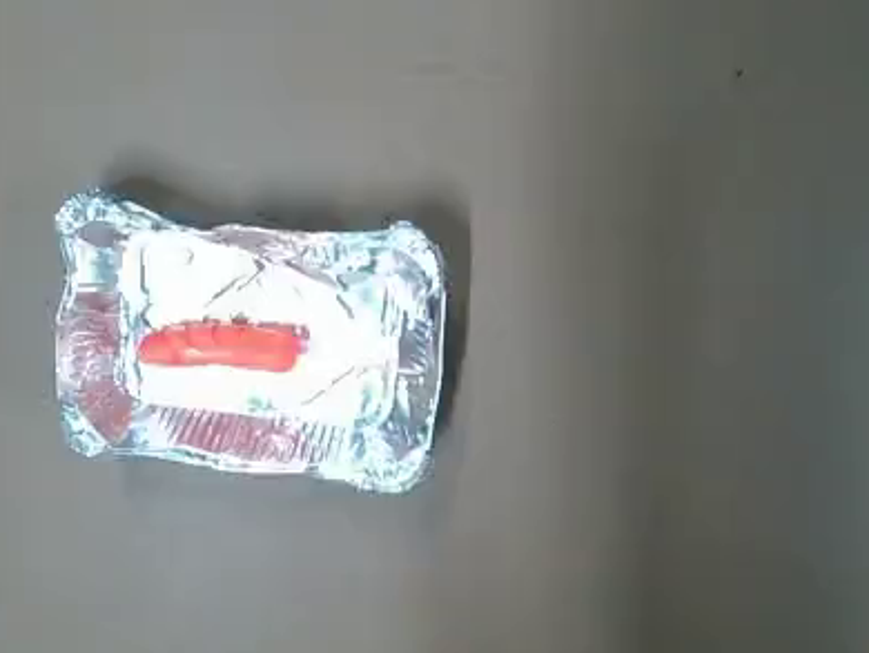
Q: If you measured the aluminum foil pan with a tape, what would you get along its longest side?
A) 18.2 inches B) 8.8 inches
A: B
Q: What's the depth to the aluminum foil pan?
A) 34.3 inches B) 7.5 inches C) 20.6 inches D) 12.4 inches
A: C
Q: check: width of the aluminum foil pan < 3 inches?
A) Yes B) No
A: B
